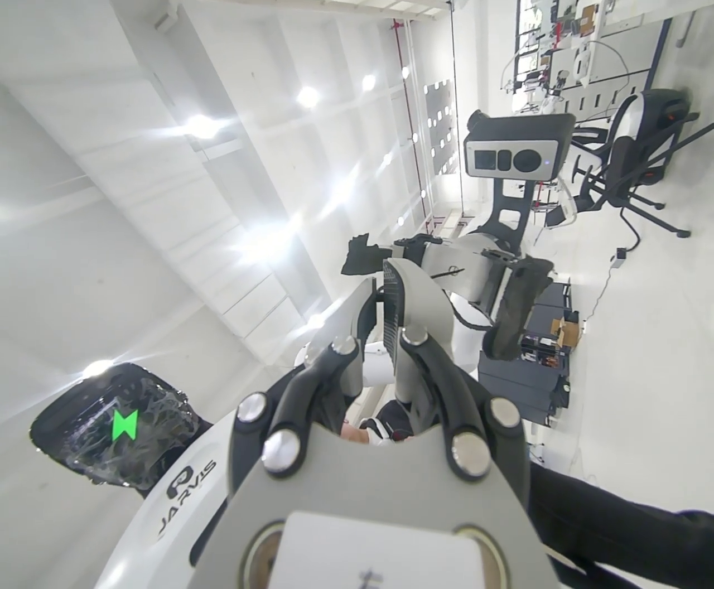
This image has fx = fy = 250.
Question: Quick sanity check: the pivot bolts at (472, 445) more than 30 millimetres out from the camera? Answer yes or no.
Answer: Yes

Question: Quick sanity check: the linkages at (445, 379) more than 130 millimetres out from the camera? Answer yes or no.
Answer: No

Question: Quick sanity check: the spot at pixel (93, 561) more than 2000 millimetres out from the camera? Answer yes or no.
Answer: Yes

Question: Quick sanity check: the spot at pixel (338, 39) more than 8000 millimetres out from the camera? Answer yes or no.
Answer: No

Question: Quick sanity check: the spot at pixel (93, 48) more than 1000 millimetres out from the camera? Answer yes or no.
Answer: Yes

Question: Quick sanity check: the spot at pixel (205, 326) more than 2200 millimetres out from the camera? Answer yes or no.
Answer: Yes

